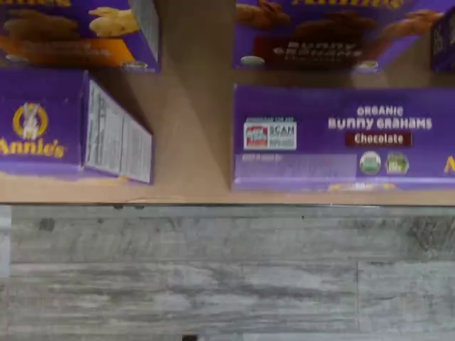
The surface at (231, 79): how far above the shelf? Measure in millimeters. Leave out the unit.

0

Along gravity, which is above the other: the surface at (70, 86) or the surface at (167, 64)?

surface at (70, 86)

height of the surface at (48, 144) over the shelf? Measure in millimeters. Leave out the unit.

199

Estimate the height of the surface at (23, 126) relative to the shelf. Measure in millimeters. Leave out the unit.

199

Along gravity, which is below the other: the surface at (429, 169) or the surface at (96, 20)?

surface at (96, 20)

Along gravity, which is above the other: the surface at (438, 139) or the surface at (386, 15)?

surface at (438, 139)

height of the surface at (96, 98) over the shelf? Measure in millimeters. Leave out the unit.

182

